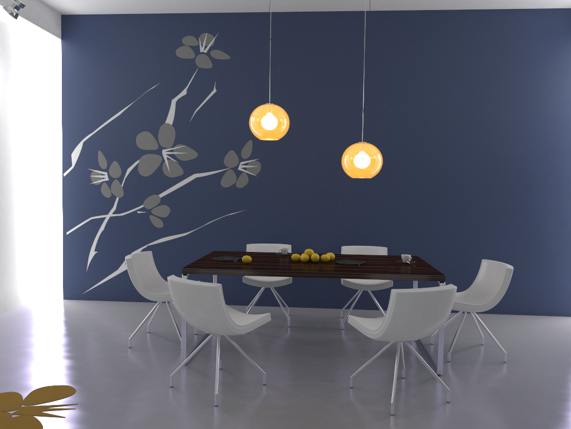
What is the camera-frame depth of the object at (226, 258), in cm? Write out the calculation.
Edge pixels: (212, 258), (241, 258)
Real size across the line of sight ≈ 25.7 cm
Size in pixels = 241 - 212 = 29 px
Focal length ≈ 490 px
Depth = focal length * real size / size in pixels = 490 * 25.7 / 29 = 434.2 cm
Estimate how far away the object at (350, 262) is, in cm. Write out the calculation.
Edge pixels: (336, 261), (363, 263)
Real size across the line of sight ≈ 23.9 cm
Size in pixels = sqrt((363 - 336)^2 + (263 - 261)^2) = 27 px
Depth = focal length * real size / size in pixels = 490 * 23.9 / 27 = 433.7 cm
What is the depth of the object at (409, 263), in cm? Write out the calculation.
Edge pixels: (396, 261), (415, 263)
Real size across the line of sight ≈ 16.9 cm
Size in pixels = sqrt((415 - 396)^2 + (263 - 261)^2) = 19 px
Depth = focal length * real size / size in pixels = 490 * 16.9 / 19 = 435.8 cm
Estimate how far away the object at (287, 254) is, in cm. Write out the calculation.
Edge pixels: (275, 253), (296, 253)
Real size across the line of sight ≈ 19.7 cm
Size in pixels = 296 - 275 = 21 px
Depth = focal length * real size / size in pixels = 490 * 19.7 / 21 = 459.7 cm
